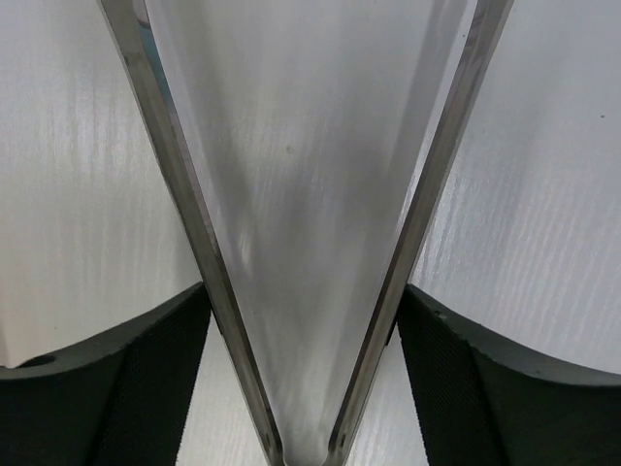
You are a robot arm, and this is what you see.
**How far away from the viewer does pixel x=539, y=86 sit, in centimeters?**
13.0 cm

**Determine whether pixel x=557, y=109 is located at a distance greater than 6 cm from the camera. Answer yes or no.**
yes

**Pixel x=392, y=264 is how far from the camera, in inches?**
5.8 in

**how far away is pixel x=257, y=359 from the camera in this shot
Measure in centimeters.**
15.9 cm

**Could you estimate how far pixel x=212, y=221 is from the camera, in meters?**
0.143 m

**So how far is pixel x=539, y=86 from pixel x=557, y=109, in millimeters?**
10 mm

